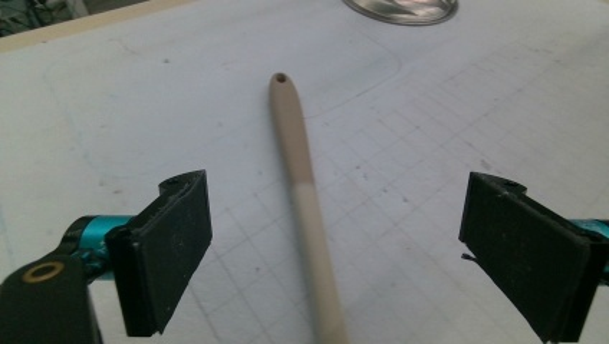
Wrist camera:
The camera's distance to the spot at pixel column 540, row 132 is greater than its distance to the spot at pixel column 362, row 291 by 8 cm.
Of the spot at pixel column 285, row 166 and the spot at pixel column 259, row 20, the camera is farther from the spot at pixel column 259, row 20.
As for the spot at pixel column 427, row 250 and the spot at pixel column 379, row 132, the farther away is the spot at pixel column 379, row 132.
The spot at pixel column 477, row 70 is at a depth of 30 cm.
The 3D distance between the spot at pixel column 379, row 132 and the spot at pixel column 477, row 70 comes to 14 cm.
